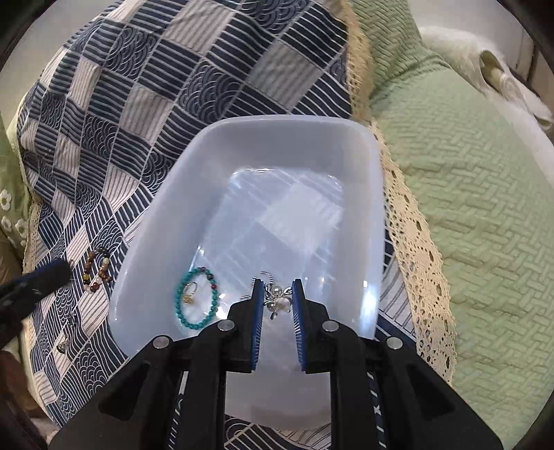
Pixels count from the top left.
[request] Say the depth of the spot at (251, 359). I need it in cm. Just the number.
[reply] 6.5
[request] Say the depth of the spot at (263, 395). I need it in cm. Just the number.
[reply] 15.0
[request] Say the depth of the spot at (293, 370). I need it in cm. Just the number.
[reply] 16.2
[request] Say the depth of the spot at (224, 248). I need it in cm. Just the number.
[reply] 23.3
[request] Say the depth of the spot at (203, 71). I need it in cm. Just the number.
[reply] 20.2
